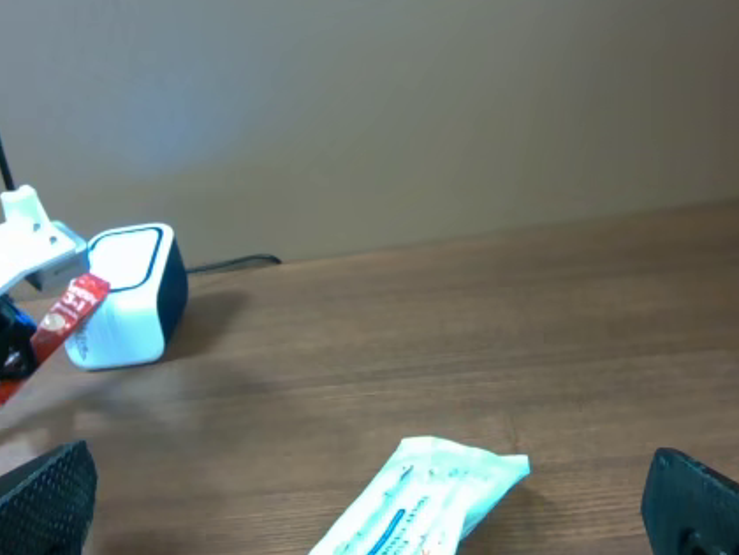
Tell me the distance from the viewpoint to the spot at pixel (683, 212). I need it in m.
Roughly 0.597 m.
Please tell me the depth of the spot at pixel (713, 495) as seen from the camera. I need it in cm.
7.7 cm or so.
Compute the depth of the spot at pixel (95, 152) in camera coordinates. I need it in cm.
Its depth is about 58.8 cm.
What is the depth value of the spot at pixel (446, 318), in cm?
Its depth is about 48.4 cm.
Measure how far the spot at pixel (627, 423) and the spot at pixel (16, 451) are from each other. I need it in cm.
Best guess: 41.9 cm.
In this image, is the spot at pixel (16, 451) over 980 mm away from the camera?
no
